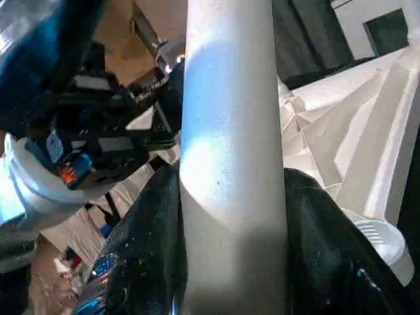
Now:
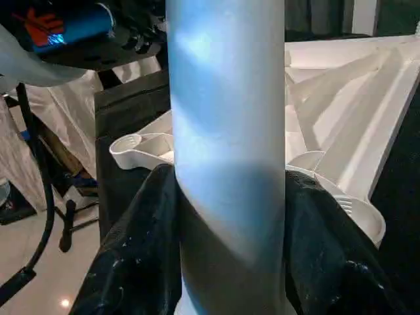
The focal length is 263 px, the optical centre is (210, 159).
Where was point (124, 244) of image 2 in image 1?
on the gripper
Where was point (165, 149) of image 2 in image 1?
hidden
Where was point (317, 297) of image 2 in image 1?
on the gripper
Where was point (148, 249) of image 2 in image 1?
on the gripper
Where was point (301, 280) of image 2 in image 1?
on the gripper
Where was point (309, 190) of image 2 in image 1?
on the gripper
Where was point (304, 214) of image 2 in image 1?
on the gripper
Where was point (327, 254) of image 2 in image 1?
on the gripper
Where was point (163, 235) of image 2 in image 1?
on the gripper
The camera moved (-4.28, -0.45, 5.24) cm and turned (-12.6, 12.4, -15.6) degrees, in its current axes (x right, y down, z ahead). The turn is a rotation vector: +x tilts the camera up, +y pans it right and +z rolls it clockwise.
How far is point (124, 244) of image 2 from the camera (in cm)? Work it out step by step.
Match in image 1: it moves with the camera, so can't triangulate
Estimated depth: about 6.3 cm
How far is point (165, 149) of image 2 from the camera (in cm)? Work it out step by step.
Match in image 1: hidden, so can't triangulate
Estimated depth: about 43.3 cm
